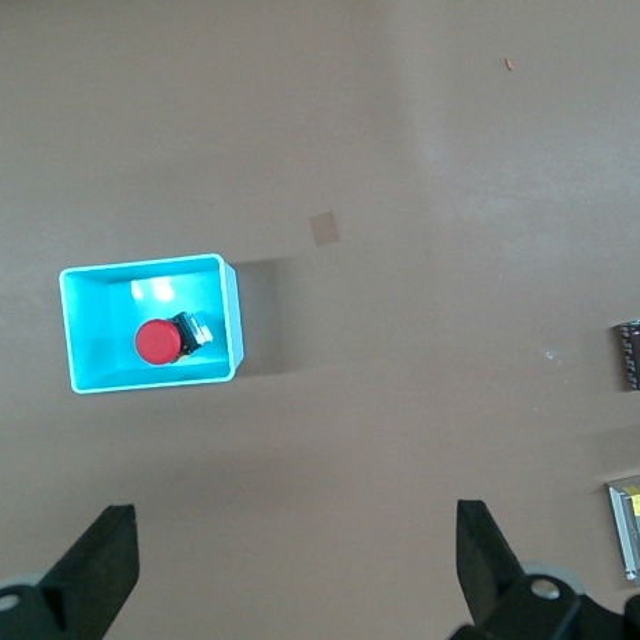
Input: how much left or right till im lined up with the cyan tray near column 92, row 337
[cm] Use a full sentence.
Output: Centering the tool tip on the cyan tray near column 92, row 337 calls for a sideways translation of 21.2 cm left.
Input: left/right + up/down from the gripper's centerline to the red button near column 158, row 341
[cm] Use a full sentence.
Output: Before approaching the red button near column 158, row 341, the arm must first move 13.7 cm left and 1.1 cm up.
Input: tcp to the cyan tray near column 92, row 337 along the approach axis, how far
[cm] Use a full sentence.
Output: Ignoring sideways offset, the cyan tray near column 92, row 337 is ahead of the fingertips along the tool axis by 33.3 cm.
